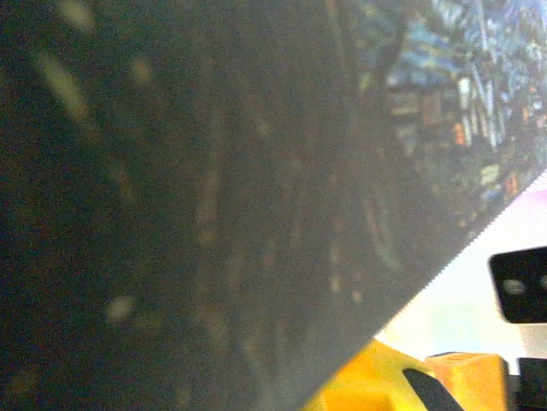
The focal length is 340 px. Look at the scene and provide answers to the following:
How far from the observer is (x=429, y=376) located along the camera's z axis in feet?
0.200

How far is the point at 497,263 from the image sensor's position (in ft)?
0.689

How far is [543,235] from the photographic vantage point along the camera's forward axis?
57.4 cm

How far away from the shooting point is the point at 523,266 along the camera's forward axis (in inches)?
7.86

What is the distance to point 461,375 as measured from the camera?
136 mm

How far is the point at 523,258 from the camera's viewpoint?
201 millimetres
